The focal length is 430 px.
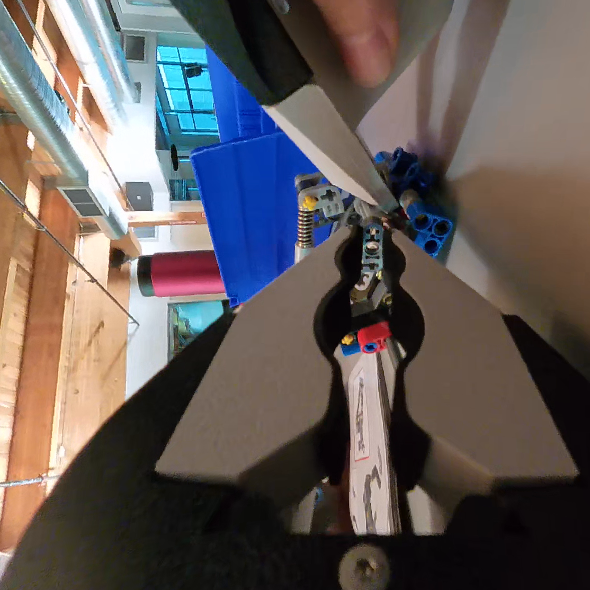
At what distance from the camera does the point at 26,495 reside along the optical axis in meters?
4.770

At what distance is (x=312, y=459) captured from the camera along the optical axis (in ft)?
0.233

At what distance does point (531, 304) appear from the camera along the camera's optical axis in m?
0.102

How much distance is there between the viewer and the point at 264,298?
10.5cm

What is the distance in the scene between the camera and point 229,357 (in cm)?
8.9

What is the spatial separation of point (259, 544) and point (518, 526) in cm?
3.5

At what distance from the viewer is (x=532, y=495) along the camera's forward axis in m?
0.058

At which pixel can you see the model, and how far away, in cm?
(427, 227), 13.9 cm

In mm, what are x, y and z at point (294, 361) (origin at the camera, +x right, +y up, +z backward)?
(1, -13, -86)

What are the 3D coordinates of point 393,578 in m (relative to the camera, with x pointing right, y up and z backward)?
(0.012, -0.033, -0.050)

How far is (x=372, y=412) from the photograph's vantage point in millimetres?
270

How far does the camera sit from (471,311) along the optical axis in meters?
0.092
